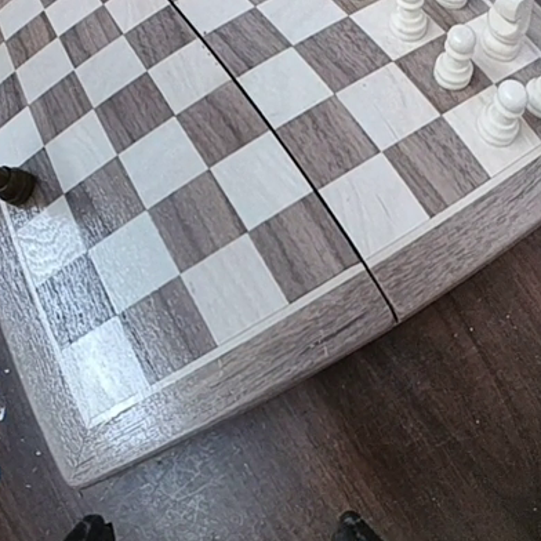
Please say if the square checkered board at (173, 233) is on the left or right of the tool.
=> left
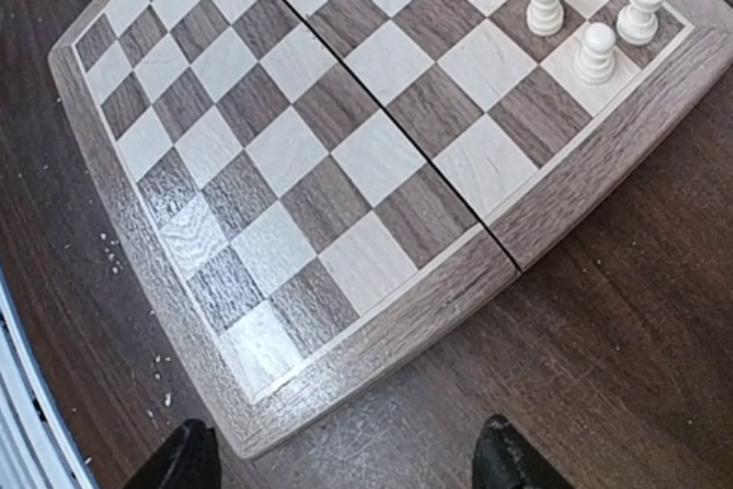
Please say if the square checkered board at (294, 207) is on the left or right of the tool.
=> left
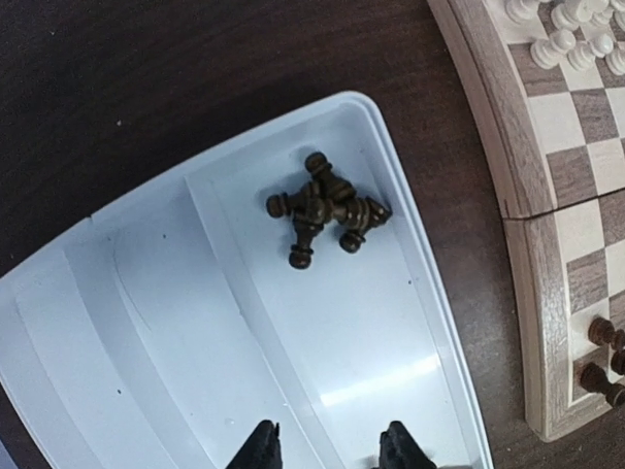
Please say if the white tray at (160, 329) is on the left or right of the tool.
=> left
